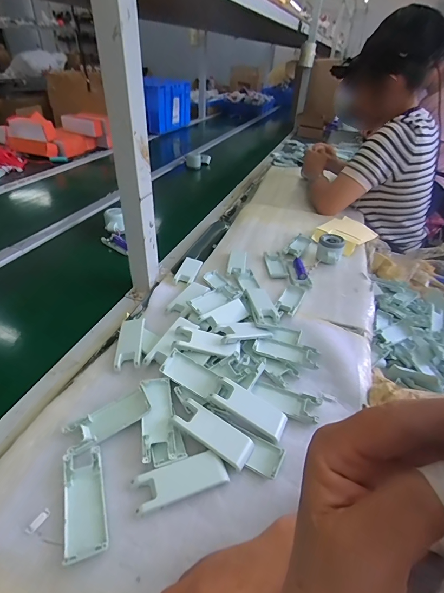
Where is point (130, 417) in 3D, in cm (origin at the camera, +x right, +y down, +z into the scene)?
(-11.3, 14.9, 39.8)

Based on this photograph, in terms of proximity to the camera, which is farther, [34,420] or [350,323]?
[350,323]

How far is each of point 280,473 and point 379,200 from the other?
0.86 meters

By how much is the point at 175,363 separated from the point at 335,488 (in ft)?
1.08

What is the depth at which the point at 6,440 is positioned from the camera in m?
0.39

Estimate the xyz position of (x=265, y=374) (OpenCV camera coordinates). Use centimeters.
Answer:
(6.5, 11.7, 48.4)

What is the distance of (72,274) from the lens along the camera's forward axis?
137.7cm

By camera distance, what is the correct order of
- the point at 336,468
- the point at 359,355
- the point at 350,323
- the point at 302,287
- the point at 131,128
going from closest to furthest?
the point at 336,468 < the point at 131,128 < the point at 359,355 < the point at 350,323 < the point at 302,287

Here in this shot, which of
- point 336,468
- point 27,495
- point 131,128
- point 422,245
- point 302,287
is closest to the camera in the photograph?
point 336,468

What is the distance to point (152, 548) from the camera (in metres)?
0.31

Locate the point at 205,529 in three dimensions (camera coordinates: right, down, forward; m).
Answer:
(-0.017, 0.236, 0.326)

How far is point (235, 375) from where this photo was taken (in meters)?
0.46

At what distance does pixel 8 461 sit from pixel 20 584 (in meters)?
0.12

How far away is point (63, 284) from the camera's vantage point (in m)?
1.37

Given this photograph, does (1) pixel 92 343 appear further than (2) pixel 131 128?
Yes

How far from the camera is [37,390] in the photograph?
45.3cm

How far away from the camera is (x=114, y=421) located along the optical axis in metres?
0.40

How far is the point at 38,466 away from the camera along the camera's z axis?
362mm

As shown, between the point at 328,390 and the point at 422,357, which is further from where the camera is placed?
the point at 422,357

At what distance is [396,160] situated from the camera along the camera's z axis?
88.2 cm

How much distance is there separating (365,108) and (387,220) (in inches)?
14.55

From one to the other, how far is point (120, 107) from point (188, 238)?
0.41 m

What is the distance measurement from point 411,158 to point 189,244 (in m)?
0.64
